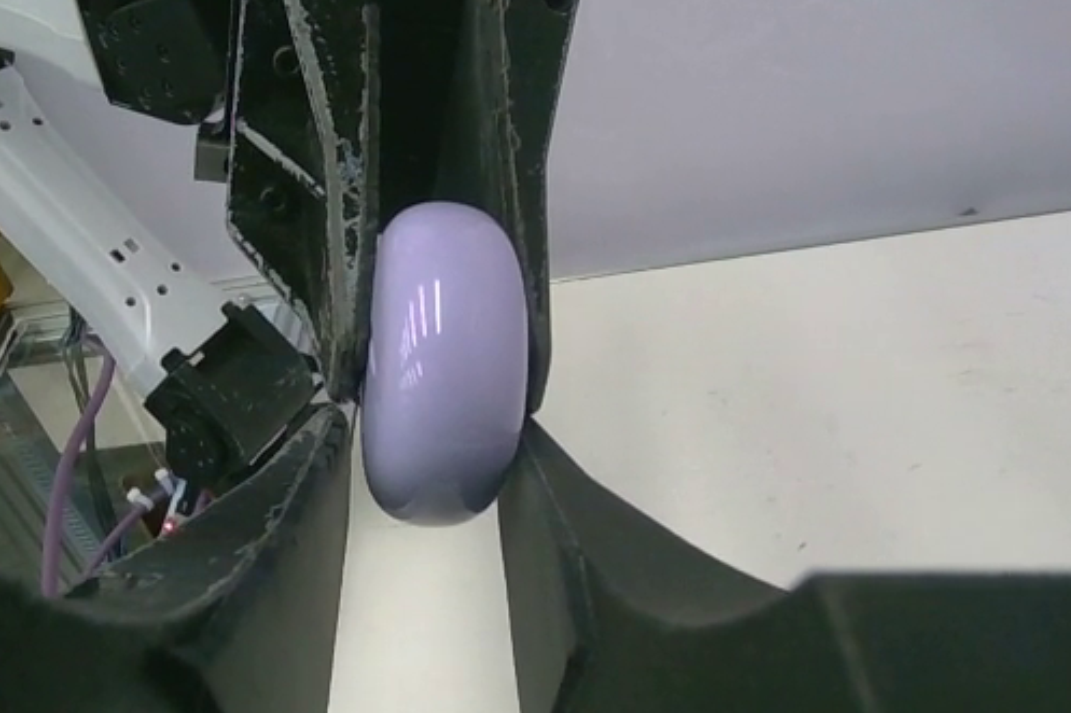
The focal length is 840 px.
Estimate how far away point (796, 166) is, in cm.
72.5
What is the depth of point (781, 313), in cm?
61.8
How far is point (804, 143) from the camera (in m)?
0.712
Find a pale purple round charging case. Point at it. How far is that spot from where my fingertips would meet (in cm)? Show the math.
Where the fingertips would meet: at (424, 426), depth ≈ 14.9 cm
Pale purple round charging case: at (451, 319), depth ≈ 11.5 cm
Ahead = object depth - fingertip depth = 11.5 - 14.9 = -3.4 cm
Right of the fingertips ≈ 0.4 cm
Down from the fingertips ≈ -1.9 cm
Distance = √(ahead² + right² + down²) = √((-3.4)² + 0.4² + (-1.9)²) = 3.9 cm
